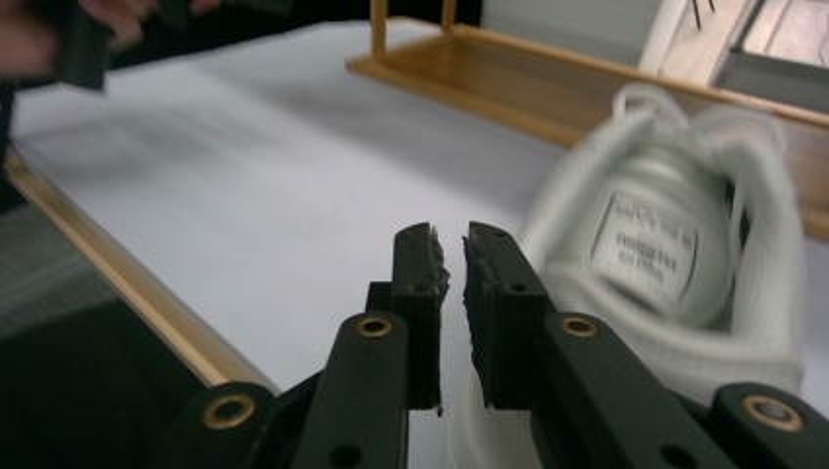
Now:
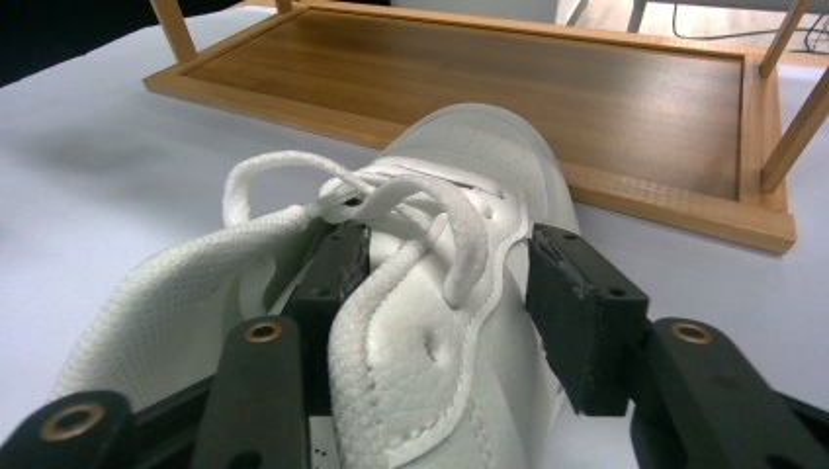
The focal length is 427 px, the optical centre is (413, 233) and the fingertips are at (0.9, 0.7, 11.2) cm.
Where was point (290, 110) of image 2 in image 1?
[475, 103]
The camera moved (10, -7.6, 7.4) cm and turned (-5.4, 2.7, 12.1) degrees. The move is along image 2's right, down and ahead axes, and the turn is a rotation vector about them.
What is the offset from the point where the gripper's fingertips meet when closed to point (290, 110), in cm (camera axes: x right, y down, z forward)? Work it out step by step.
Match in image 1: (475, 103)
Lens distortion: small
Corrected for the turn = (475, 103) rotated by (5.4, -2.7, -12.1) degrees = (423, 50)
Parallax in x = 423 − 290 = 133 px
Pixels from centre = 423 − 413 = 10 px
Depth = (focal length × move right − pixels from centre × move ahead) / parallax = (427 × 10 − 10 × 7.4) / 133 = (4270 − 74) / 133 = 4196 / 133 = 31.5 cm
Right of the camera = (x − centre x) × depth / focal length = (290 − 413) × 31.5 / 427 = -9.1 cm
Down from the camera = (y − centre y) × depth / focal length = (110 − 233) × 31.5 / 427 = -9.1 cm
From the fingertips = (right, down, depth) − fingertips = (-9.1, -9.1, 31.5) − (0.9, 0.7, 11.2) = (-10.0, -9.8, 20.3) cm
Between the fingers? no
